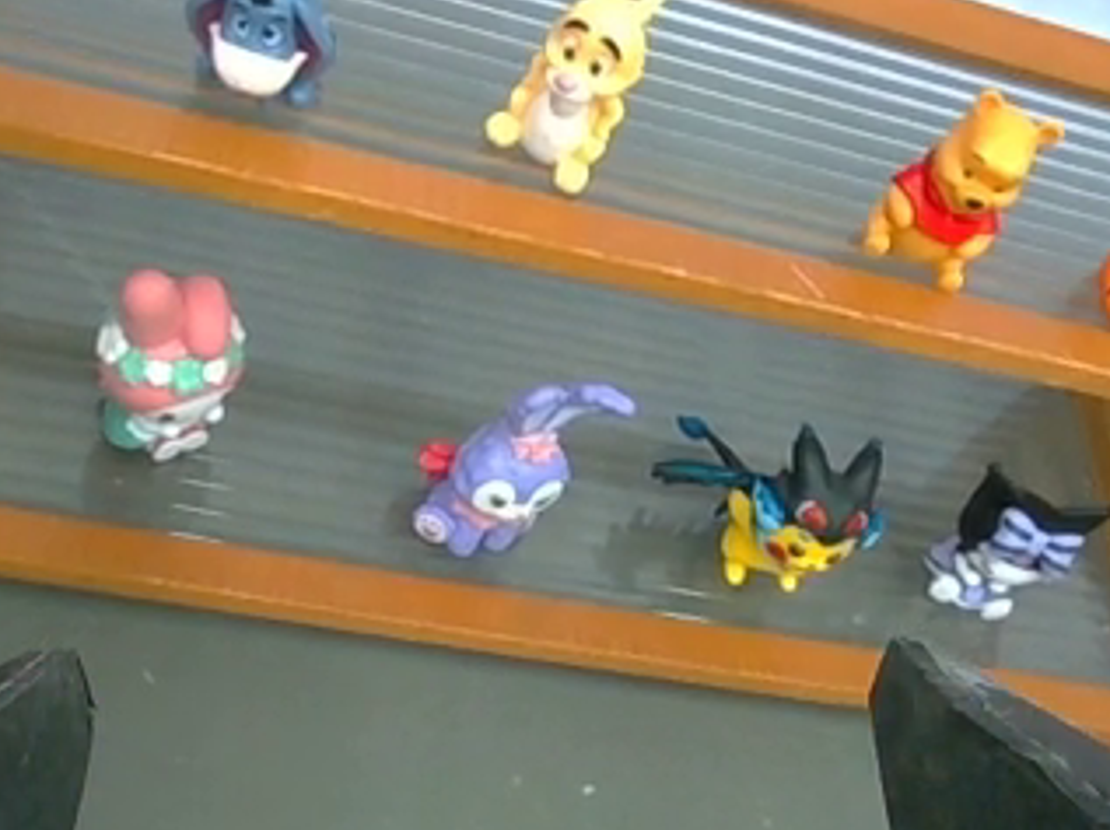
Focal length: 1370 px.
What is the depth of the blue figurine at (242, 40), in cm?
31.9
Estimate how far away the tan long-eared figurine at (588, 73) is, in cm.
33.2
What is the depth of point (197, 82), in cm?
33.8
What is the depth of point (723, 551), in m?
0.47
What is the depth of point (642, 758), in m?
0.45
